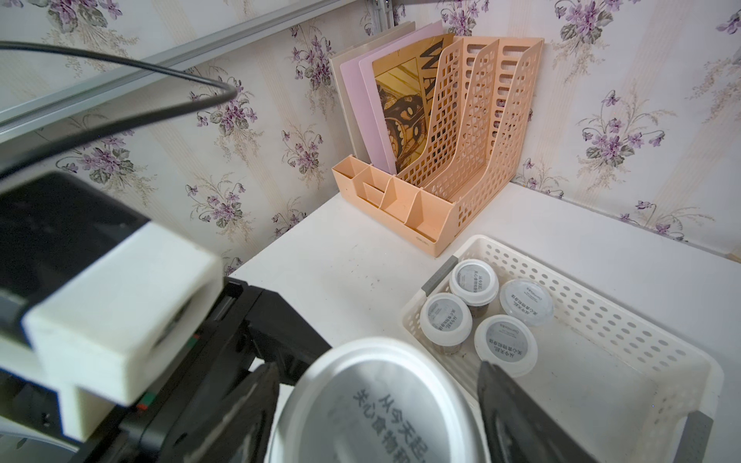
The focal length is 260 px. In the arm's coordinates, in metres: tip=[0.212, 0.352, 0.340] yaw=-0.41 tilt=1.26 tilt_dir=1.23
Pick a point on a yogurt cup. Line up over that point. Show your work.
Yogurt cup: pixel (446, 322)
Spot straight below the gripper: (376, 380)
Offset right in the image ≈ 0.050 m
Offset up in the image ≈ 0.145 m
Image right, in the arm's axes = (cos(yaw), sin(yaw)) = (cos(-0.41), sin(-0.41)) = (0.917, -0.399)
Image up, in the arm's axes = (-sin(yaw), cos(yaw)) = (0.399, 0.917)
Move = offset right × image right + offset up × image up = 0.050 × (0.917, -0.399) + 0.145 × (0.399, 0.917) = (0.104, 0.113) m
Goal = tip + move = (0.212, 0.352) + (0.104, 0.113) = (0.316, 0.465) m
Distance to move = √(0.104² + 0.113²) = 0.154 m
Lined up to begin with (within 0.02 m)? 0.154 ≥ 0.02, so no
